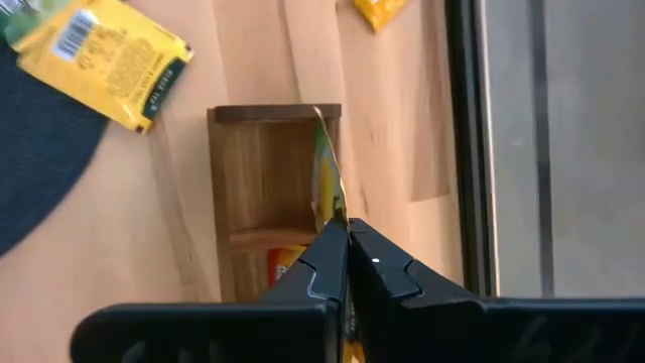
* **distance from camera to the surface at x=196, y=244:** 9.1 in.
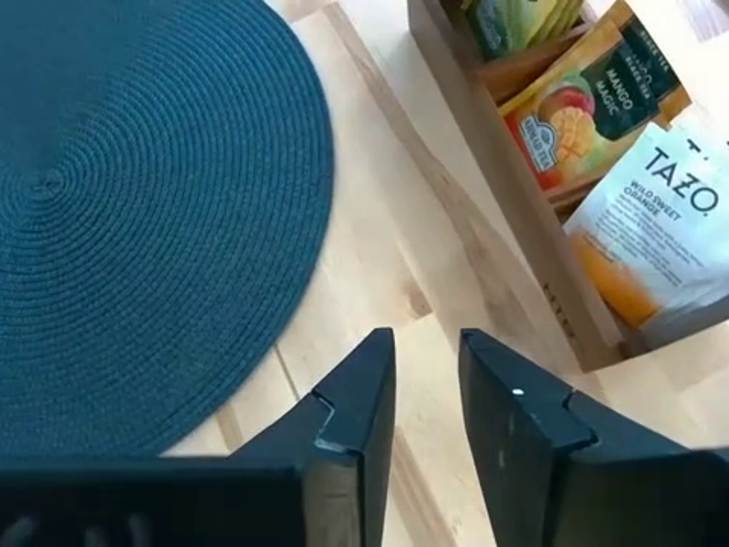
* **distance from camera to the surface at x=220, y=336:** 11.0 in.
